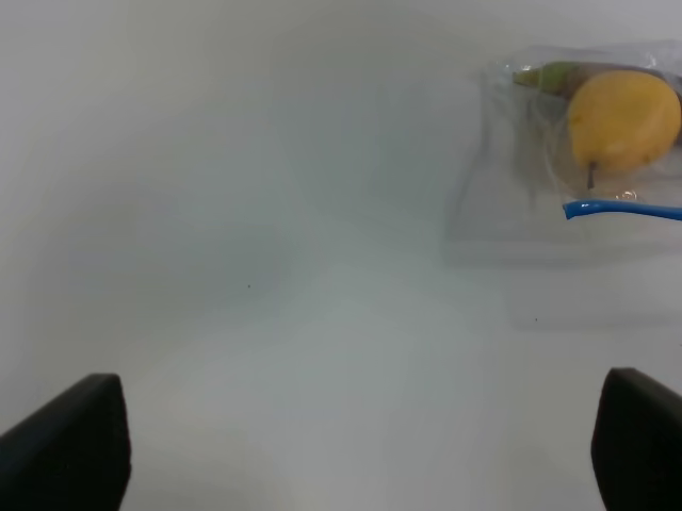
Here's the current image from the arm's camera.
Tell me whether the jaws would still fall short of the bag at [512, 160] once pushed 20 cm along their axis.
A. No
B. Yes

B. Yes

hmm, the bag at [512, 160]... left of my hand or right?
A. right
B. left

A. right

